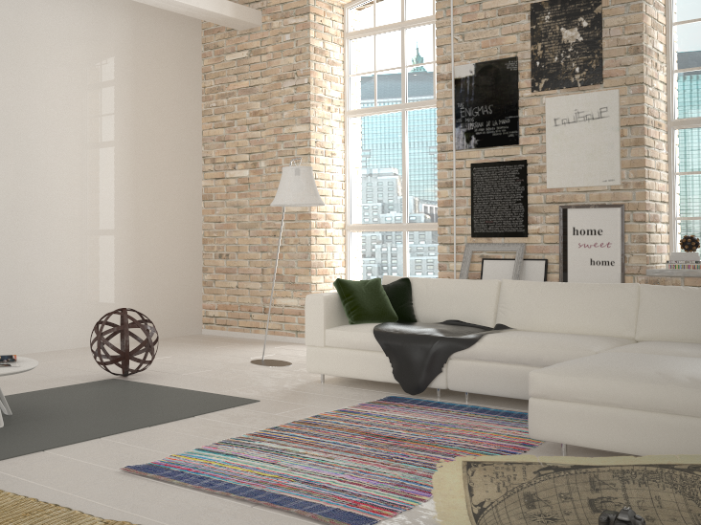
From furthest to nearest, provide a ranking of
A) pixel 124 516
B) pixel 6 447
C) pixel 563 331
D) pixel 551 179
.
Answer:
pixel 551 179
pixel 563 331
pixel 6 447
pixel 124 516

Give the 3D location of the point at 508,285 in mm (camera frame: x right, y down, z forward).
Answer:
(1125, 162, 6618)

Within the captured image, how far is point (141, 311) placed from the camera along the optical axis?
9.11m

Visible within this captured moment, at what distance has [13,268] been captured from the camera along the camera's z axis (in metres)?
7.69

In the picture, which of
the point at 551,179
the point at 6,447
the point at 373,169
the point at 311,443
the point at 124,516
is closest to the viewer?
the point at 124,516

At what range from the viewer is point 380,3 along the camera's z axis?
941 cm

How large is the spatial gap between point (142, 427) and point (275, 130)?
5.15 meters

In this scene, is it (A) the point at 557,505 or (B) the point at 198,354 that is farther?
(B) the point at 198,354

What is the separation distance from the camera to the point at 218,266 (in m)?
9.82

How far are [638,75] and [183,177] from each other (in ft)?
15.7

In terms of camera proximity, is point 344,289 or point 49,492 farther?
point 344,289

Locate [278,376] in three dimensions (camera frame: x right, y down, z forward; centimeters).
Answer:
(-58, 91, 686)

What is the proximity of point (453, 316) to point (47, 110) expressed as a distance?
4343 mm

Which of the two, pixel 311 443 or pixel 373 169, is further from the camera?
pixel 373 169

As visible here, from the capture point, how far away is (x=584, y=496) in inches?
139

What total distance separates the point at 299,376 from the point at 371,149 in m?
3.44

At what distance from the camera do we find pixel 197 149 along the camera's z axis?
9.86 meters

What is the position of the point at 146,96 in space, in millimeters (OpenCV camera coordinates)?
(-2226, -1837, 9133)

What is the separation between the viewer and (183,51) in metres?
9.63

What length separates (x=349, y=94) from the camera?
9623 millimetres

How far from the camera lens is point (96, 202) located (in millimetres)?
8542

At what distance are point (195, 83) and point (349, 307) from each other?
14.5 ft

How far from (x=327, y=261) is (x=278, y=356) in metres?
1.62
